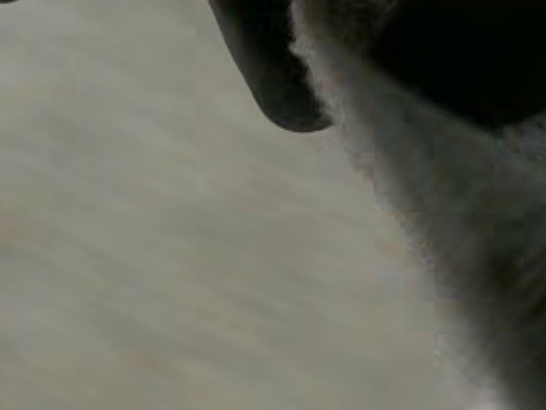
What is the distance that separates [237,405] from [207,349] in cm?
4.8

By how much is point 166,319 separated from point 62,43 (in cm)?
22.2

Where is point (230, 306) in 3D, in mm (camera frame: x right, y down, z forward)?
(-32, 78, 568)

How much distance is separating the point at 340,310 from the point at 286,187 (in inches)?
4.26

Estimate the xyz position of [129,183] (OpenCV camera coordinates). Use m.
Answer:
(-0.107, -0.016, 0.559)

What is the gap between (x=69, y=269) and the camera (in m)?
0.542

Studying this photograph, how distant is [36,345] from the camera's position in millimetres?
531

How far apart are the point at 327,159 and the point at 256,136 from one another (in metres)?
0.062

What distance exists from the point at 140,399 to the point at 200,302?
0.082 metres

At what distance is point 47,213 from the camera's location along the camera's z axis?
0.542 meters

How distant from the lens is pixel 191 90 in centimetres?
57.9

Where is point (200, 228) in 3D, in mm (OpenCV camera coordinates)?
(-55, 18, 569)

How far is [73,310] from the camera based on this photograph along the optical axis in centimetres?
54.0

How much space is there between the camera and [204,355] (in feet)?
1.835

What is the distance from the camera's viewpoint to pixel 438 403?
60.2cm

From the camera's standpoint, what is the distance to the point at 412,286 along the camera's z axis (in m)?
0.612

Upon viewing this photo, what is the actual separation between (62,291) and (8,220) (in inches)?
2.50

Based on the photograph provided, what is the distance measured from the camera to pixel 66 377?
534 mm
